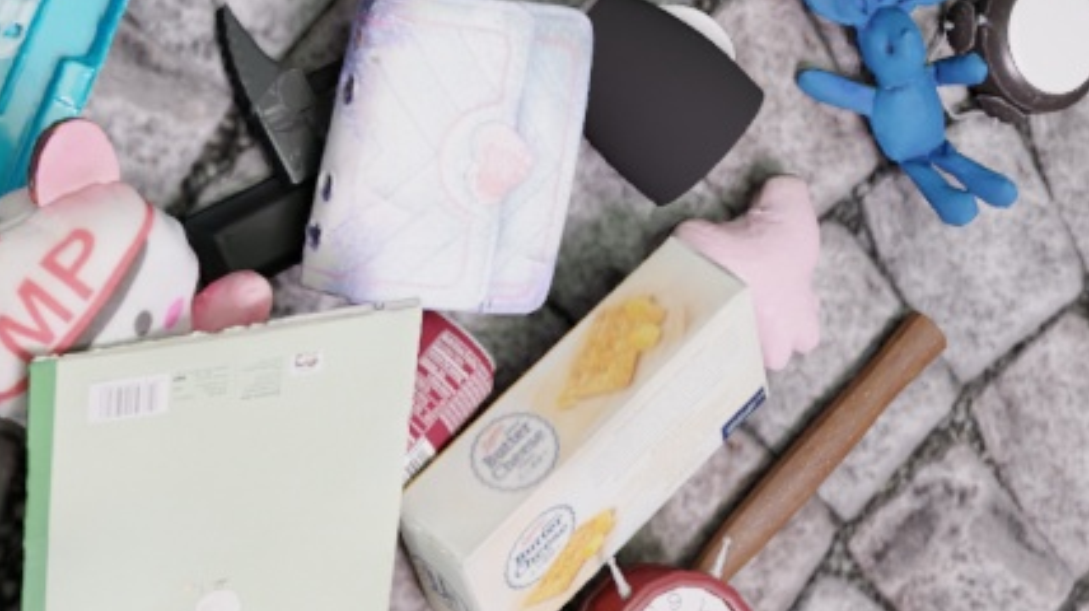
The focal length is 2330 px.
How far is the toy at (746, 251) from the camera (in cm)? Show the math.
Edges: (687, 219), (786, 367)
Physical size ~ 9.6 cm
Size in the image = sqrt((786 - 687)**2 + (367 - 219)**2) = 178 px
Depth = focal length * physical size / size in the image = 2330 * 9.6 / 178 = 125.7 cm
